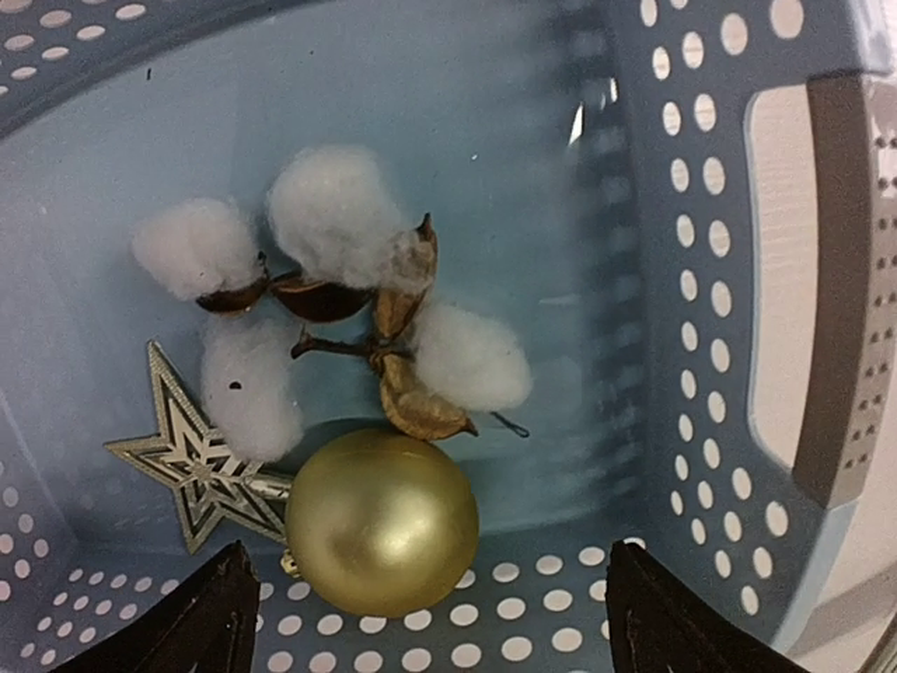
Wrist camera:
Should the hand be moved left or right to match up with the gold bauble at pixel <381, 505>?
left
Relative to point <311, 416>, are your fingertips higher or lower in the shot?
lower
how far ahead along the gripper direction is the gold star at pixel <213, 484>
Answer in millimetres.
54 millimetres
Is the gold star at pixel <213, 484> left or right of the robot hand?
left
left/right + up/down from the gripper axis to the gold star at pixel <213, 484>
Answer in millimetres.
left by 80 millimetres and down by 30 millimetres
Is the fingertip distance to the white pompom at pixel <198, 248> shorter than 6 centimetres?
no
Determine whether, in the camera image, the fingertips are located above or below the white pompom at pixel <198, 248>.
below
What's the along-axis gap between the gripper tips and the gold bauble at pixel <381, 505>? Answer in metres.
0.024 metres
